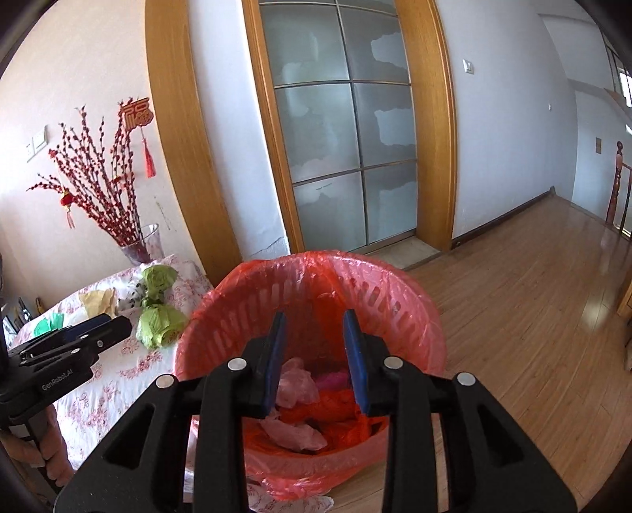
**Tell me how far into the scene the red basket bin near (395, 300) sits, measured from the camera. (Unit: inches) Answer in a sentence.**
The red basket bin near (395, 300) lies at roughly 11.1 inches from the camera.

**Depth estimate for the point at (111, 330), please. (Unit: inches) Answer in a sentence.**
The range from the camera to the point at (111, 330) is 5.2 inches.

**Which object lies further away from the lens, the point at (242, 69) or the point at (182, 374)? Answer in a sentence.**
Between the point at (242, 69) and the point at (182, 374), the more distant from the lens is the point at (242, 69).

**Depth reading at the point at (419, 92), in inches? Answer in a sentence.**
The distance between the lens and the point at (419, 92) is 42.9 inches.

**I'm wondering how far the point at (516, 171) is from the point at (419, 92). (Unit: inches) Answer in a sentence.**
The actual distance between the point at (419, 92) and the point at (516, 171) is close to 47.7 inches.

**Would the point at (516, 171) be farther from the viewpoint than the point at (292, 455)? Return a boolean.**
true

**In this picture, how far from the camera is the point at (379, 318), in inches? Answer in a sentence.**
The image puts the point at (379, 318) at a depth of 12.7 inches.

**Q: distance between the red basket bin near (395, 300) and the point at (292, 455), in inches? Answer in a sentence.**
The estimated distance from the point at (292, 455) to the red basket bin near (395, 300) is 8.3 inches.

